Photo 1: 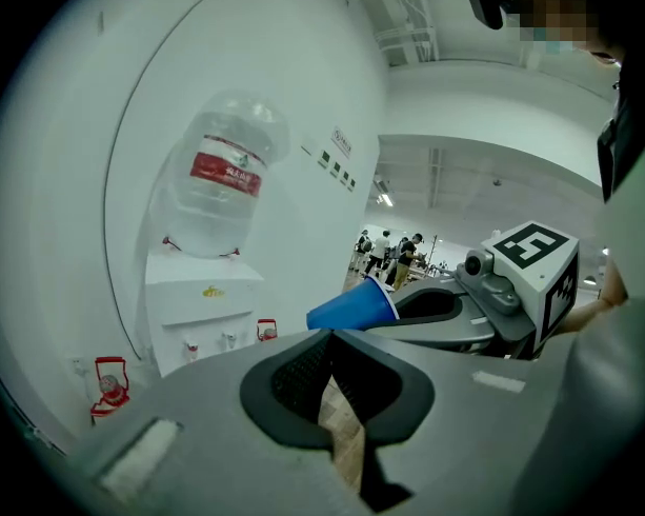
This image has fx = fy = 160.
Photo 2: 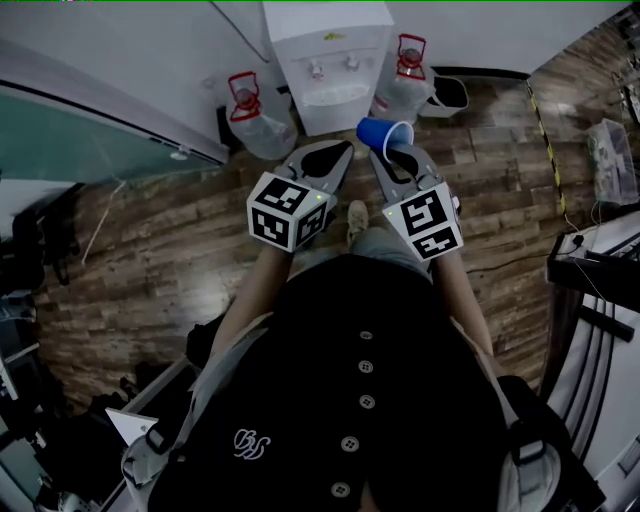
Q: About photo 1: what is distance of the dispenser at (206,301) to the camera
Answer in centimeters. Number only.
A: 31.7
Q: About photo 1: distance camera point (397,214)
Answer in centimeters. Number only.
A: 495.8
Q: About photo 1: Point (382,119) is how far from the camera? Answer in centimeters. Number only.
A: 132.3
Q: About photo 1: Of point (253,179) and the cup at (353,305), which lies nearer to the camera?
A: cup at (353,305)
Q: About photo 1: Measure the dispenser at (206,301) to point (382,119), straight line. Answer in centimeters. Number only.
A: 210.2
